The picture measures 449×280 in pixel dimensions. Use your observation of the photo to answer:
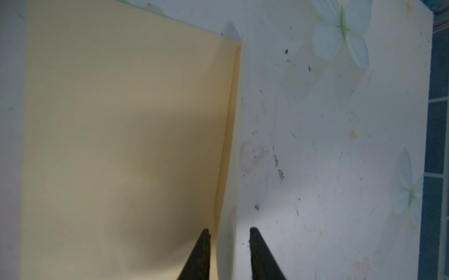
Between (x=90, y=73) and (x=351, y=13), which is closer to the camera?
(x=90, y=73)

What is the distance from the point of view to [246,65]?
11.7 cm

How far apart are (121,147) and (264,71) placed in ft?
0.359

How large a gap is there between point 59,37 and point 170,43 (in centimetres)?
5.1

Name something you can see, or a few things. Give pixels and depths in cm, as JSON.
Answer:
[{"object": "envelope", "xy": [122, 121], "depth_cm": 8.7}]

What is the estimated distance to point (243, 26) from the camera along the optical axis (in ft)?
0.379

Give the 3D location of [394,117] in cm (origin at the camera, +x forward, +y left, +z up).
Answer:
(20.2, -21.2, 3.6)

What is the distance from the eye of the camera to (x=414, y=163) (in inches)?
8.97

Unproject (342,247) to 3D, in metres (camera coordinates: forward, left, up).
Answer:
(0.166, -0.119, -0.099)

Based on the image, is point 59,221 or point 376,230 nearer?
point 59,221

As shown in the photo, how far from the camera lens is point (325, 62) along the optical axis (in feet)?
0.490

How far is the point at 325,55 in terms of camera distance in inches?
5.90

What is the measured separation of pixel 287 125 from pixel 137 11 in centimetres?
12.3

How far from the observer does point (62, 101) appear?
3.05 inches

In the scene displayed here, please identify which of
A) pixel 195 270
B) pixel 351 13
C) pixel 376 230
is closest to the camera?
pixel 195 270

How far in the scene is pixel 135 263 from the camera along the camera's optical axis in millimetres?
91

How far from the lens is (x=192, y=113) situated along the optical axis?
102 mm

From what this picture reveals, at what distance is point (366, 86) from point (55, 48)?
258 millimetres
